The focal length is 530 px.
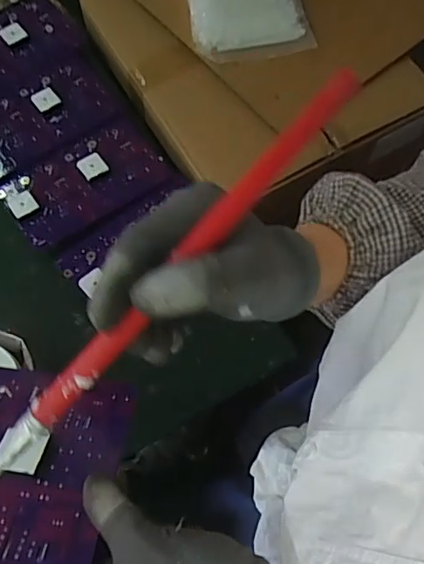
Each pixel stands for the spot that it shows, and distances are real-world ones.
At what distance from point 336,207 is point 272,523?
240 millimetres

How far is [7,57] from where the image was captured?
2.404 feet

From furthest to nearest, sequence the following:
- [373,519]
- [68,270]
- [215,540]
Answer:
[68,270]
[215,540]
[373,519]

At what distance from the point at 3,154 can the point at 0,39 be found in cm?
18.0

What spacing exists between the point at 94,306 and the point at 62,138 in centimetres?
50.7

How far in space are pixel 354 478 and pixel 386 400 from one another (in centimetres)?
4.3

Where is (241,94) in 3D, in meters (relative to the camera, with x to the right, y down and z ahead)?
(0.034, -0.230, 0.709)

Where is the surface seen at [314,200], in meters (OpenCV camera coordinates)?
(0.067, -0.052, 0.372)

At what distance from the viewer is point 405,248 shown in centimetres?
31.9

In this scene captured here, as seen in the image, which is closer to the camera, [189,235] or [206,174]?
[189,235]

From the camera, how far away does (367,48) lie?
79.9 cm

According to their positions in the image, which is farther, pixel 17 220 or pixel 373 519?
pixel 17 220

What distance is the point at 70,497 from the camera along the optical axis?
324 millimetres

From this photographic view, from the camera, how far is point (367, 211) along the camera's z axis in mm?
329

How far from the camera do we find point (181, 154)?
698 millimetres

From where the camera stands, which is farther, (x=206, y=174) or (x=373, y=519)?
(x=206, y=174)

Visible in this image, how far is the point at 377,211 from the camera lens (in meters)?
0.33

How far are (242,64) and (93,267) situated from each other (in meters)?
0.32

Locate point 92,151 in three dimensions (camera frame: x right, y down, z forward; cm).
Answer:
(-15.3, -16.3, 69.1)

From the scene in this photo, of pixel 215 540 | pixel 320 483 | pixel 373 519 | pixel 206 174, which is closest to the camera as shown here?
pixel 373 519

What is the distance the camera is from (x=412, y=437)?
240 mm

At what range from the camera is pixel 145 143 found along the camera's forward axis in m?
0.71

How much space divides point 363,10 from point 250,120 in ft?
0.80
